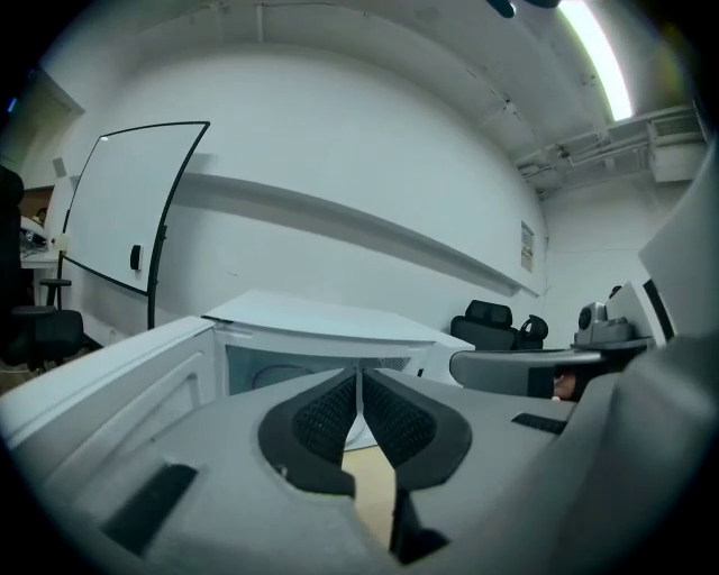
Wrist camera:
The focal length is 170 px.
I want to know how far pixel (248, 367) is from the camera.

0.358 m from the camera.

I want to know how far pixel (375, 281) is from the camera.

1.068 m from the camera.

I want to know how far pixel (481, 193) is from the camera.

1.178 m from the camera.

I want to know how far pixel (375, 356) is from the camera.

0.246 m from the camera.

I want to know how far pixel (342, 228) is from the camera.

0.996 m from the camera.

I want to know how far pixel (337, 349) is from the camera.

0.221 m from the camera.

